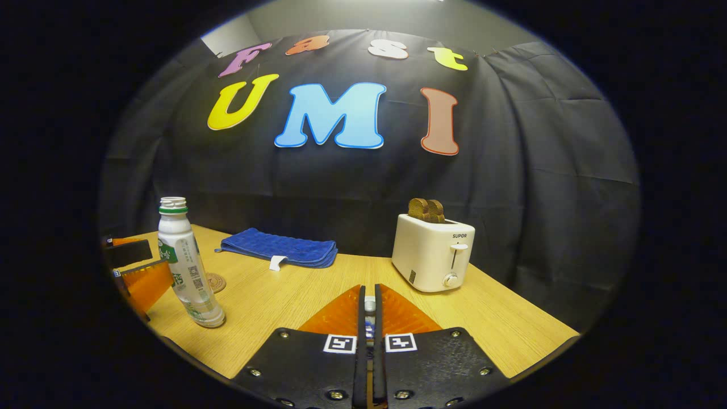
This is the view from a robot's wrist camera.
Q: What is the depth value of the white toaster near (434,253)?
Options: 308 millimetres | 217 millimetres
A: 308 millimetres
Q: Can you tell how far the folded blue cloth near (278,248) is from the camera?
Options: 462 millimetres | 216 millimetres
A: 462 millimetres
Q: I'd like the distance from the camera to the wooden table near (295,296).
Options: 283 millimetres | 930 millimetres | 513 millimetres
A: 283 millimetres
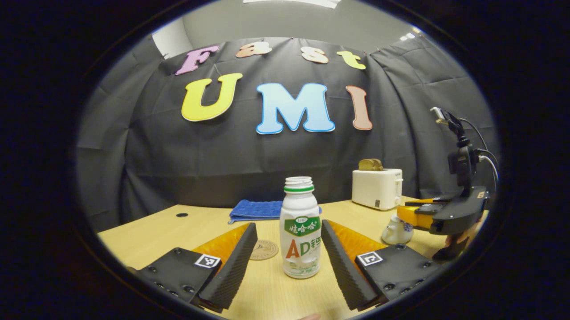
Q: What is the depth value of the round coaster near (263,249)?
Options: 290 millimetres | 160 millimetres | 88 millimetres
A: 290 millimetres
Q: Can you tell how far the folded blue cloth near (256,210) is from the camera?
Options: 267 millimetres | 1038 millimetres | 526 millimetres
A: 526 millimetres
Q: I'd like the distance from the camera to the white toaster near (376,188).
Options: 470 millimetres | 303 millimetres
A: 470 millimetres
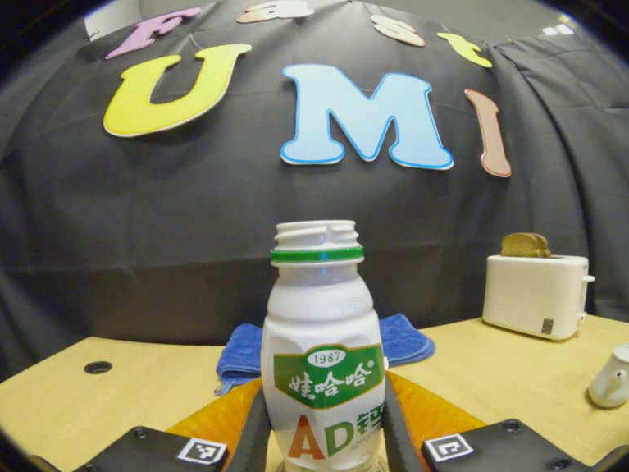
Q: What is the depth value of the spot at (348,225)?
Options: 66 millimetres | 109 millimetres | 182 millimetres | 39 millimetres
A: 109 millimetres
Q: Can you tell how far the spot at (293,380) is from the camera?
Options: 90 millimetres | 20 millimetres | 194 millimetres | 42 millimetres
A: 90 millimetres
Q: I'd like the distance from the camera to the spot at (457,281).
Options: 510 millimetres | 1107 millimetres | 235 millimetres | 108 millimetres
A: 510 millimetres
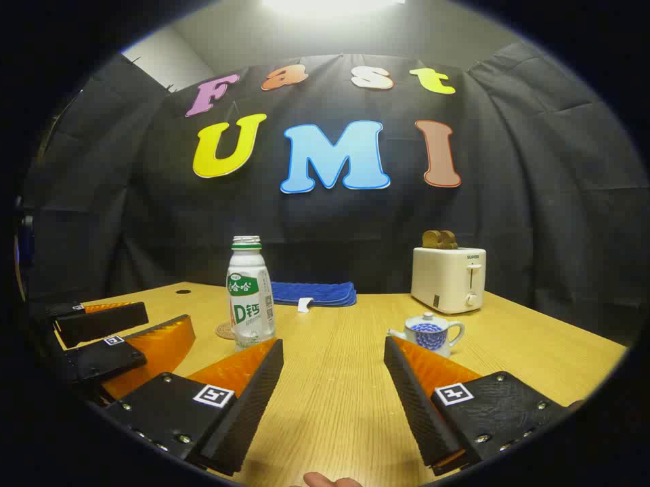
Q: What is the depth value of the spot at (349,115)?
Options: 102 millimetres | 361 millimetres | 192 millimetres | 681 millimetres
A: 681 millimetres
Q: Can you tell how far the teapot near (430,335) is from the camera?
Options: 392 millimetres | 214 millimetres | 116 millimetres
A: 214 millimetres
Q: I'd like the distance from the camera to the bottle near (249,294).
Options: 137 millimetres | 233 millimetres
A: 233 millimetres
